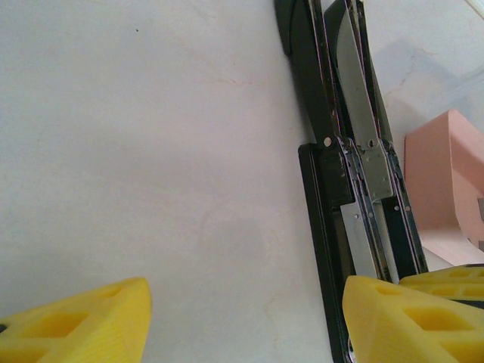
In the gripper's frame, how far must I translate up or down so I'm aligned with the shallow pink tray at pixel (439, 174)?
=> 2.7 centimeters down.
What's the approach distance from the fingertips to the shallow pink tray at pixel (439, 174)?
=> Roughly 15.0 centimeters.
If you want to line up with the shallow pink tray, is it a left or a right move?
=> Right.
